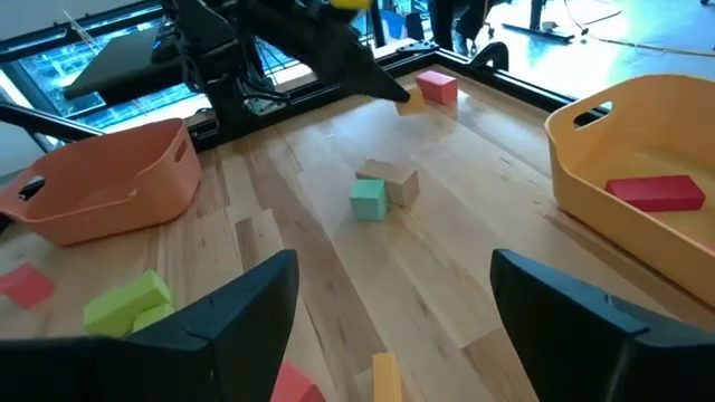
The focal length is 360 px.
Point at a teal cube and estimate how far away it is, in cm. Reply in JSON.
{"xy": [369, 194], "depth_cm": 35.2}
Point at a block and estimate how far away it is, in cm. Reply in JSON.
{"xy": [666, 193], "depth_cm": 29.3}
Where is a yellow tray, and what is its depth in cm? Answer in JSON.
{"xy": [651, 140], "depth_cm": 34.2}
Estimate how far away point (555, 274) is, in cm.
8.6
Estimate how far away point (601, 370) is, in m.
0.06
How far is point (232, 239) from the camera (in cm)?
39.1
